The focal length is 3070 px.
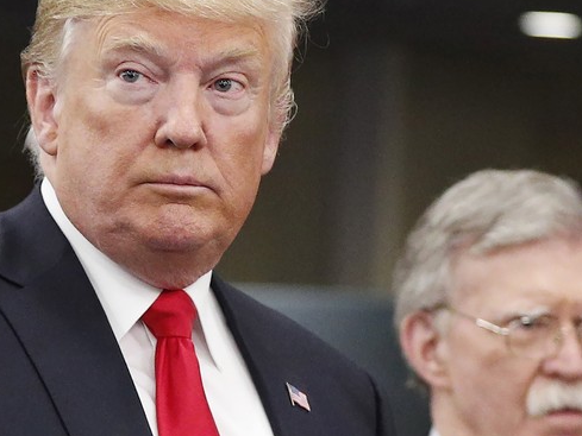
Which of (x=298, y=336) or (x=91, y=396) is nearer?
(x=91, y=396)

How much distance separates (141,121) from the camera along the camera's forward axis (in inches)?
133

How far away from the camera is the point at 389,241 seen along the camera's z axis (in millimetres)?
9677

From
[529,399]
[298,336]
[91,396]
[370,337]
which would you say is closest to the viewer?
[91,396]

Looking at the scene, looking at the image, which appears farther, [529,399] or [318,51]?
[318,51]

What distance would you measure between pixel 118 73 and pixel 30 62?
31 cm

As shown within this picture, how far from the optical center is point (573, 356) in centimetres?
560

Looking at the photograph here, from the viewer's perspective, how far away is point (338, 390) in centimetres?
399

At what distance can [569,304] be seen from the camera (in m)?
5.66

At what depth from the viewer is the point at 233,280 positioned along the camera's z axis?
9.27 meters

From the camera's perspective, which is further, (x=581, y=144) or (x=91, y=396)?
(x=581, y=144)

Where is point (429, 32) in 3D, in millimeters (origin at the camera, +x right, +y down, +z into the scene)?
(445, -598, 9898)

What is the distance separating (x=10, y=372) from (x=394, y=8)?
6.45m

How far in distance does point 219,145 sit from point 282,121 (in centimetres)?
49

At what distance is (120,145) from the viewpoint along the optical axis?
3.38 m

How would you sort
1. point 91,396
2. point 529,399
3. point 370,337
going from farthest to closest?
point 370,337 → point 529,399 → point 91,396

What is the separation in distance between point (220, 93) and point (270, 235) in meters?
6.01

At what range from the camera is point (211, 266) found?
355 centimetres

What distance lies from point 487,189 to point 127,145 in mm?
2607

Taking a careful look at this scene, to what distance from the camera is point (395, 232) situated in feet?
31.9

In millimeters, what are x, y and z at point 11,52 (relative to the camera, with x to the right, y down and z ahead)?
(-822, -486, 9041)

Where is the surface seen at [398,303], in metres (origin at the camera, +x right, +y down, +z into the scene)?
(0.22, 0.17, 6.20)

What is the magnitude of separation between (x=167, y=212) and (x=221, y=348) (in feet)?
1.39
